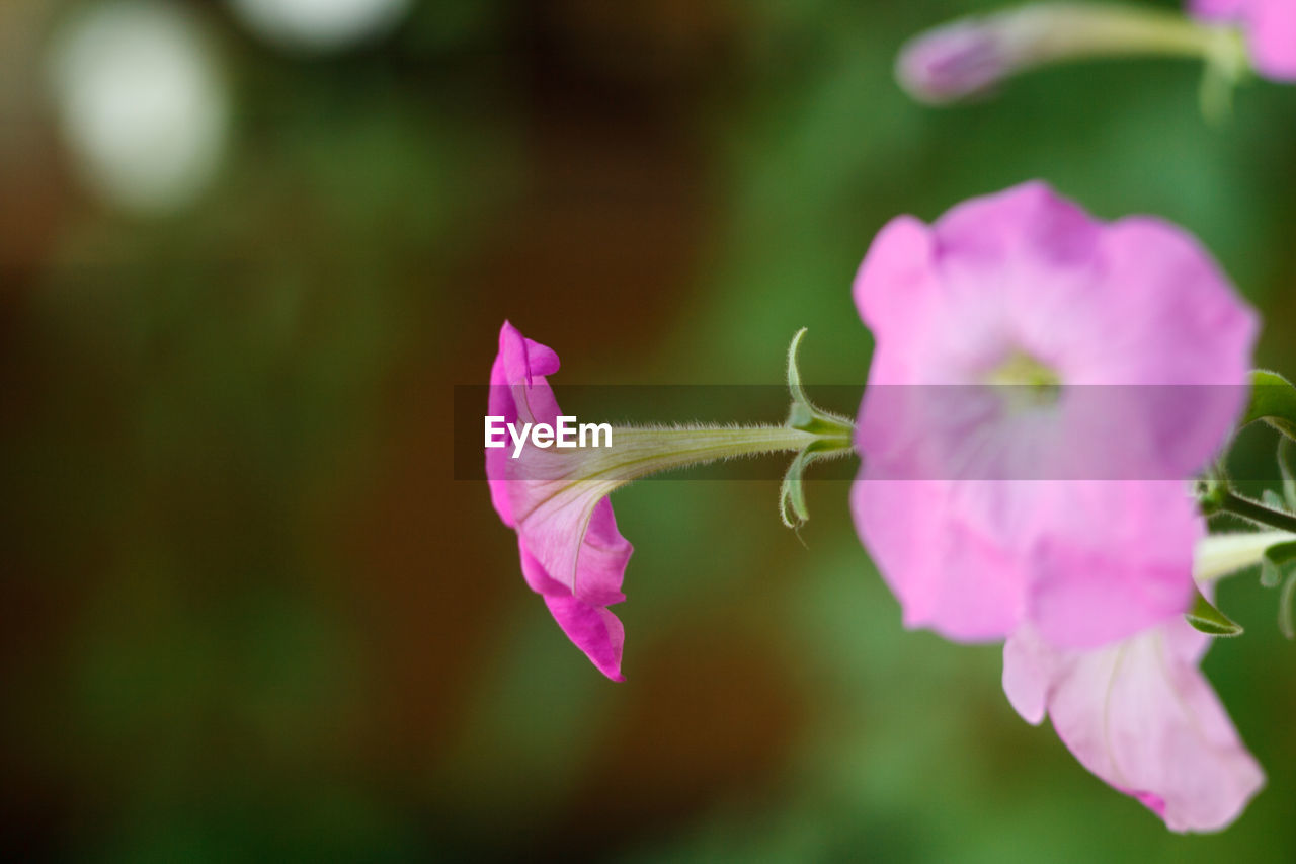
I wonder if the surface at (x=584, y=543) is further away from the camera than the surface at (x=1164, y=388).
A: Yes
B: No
A
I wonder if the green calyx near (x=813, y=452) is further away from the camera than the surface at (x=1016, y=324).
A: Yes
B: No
A
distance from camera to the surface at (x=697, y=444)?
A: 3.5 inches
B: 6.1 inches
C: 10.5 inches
C
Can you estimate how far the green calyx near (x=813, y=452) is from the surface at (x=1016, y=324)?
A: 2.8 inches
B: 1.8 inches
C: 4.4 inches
B
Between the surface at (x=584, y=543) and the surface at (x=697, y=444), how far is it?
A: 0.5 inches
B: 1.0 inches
B
